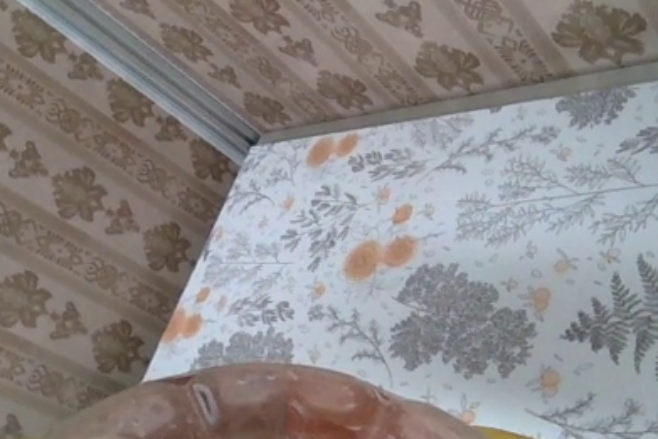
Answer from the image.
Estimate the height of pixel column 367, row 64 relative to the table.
It's 50mm up.
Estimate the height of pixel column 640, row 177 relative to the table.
It's 0mm up.
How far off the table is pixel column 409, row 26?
Its height is 82mm.
